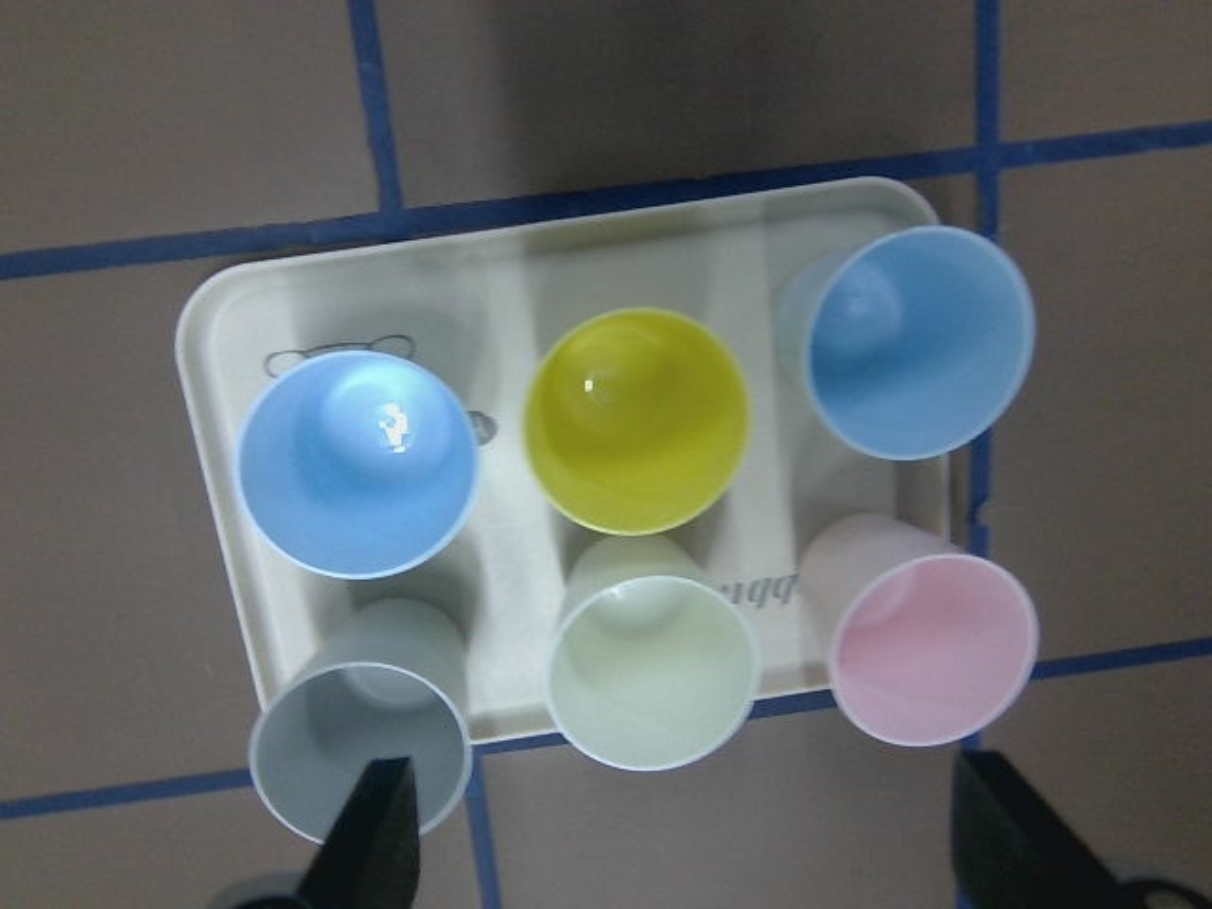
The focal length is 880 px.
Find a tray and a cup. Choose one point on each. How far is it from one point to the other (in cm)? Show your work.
Tray: pixel (468, 303), depth ≈ 35.0 cm
Cup: pixel (906, 332), depth ≈ 33.8 cm
Offset in the image plane ≈ 17.1 cm
Depth offset = 35.0 - 33.8 = 1.2 cm
Straight-line distance = sqrt(offset in the image plane^2 + depth offset^2) = sqrt(17.1^2 + 1.2^2) = 17.1 cm
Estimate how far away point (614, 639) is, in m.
0.358
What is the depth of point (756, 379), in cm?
36.4
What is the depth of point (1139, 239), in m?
0.371
